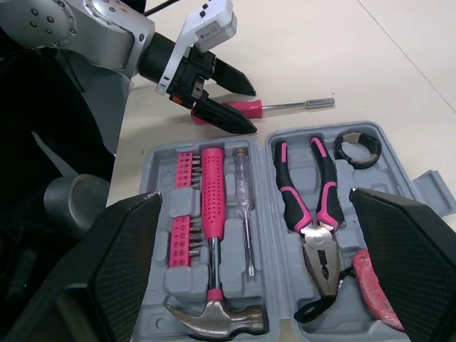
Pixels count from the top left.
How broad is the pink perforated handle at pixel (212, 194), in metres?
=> 0.021 metres
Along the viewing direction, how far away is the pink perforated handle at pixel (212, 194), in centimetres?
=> 26.1 centimetres
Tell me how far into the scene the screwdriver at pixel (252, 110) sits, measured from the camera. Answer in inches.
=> 13.1 inches
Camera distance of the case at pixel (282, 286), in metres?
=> 0.209 metres
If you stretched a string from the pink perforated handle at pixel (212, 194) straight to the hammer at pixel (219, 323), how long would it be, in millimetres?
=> 107 millimetres
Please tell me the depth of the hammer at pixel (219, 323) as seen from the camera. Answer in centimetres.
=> 20.3 centimetres
